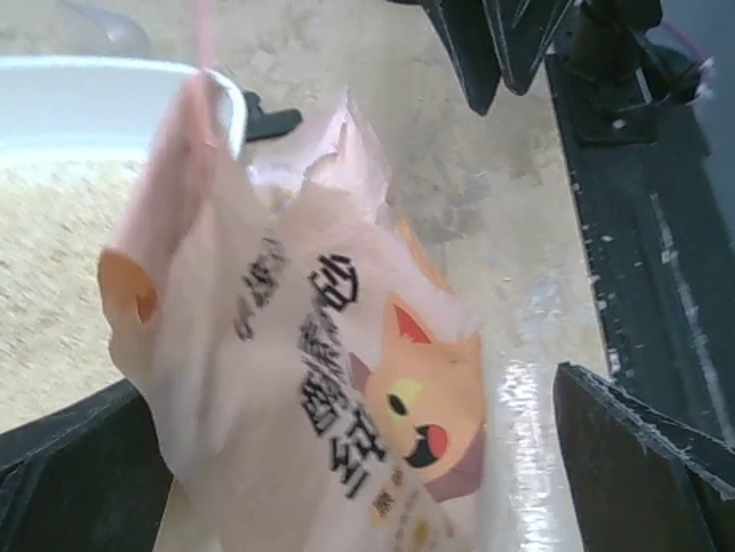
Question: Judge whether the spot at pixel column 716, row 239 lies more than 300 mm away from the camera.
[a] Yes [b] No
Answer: a

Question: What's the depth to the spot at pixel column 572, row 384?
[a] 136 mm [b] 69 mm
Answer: a

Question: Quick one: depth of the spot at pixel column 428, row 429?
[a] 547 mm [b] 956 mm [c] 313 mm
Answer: c

